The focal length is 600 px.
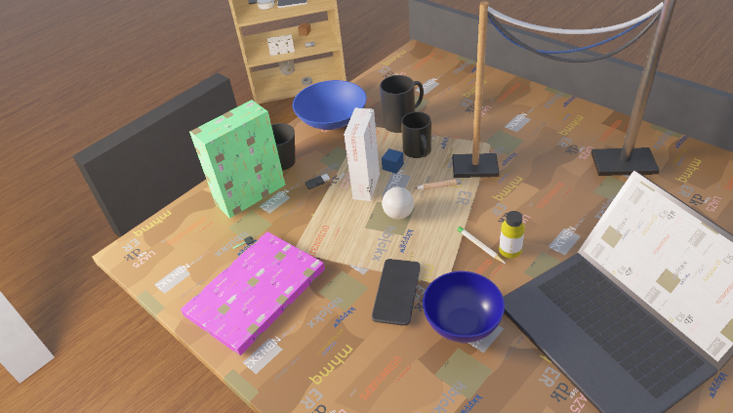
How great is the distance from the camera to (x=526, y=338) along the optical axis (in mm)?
1044

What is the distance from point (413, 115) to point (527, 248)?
41.7 cm

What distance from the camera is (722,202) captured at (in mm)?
1231

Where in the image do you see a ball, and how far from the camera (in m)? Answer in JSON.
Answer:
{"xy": [397, 203], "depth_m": 1.223}

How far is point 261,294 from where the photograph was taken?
3.718ft

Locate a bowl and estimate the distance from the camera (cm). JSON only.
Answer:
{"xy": [463, 306], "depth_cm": 109.7}

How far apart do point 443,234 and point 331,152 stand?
14.90 inches

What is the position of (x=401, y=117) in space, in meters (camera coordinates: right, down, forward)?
(0.084, -0.214, 1.448)

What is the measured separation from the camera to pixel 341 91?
1.579 metres

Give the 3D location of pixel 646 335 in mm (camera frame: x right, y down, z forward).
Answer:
(470, 216, 1014)

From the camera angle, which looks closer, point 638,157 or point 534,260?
point 534,260

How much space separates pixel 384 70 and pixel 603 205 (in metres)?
0.730

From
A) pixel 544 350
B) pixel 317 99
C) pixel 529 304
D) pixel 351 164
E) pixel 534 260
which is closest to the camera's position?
pixel 544 350

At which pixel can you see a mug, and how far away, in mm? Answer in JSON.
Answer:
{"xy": [397, 102], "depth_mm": 1416}

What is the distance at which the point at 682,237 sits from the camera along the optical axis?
39.80 inches

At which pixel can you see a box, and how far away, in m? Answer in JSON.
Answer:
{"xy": [253, 292], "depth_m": 1.138}

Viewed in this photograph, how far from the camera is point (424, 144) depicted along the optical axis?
4.392 feet

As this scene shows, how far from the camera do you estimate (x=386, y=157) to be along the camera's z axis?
1358 millimetres

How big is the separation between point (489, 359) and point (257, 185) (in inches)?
24.39

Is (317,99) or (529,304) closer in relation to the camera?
(529,304)

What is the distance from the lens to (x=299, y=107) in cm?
153.5
